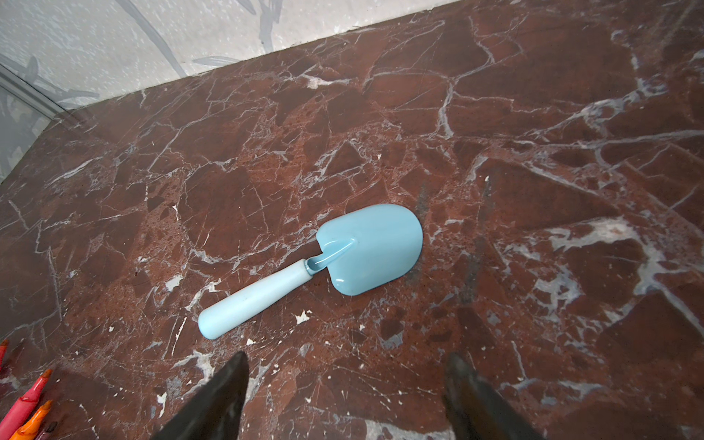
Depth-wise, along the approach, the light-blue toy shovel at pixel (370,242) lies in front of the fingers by 11.3 centimeters.
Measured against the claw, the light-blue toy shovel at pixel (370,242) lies right.
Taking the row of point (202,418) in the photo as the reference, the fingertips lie above it.
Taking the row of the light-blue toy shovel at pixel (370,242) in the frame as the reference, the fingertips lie below it.
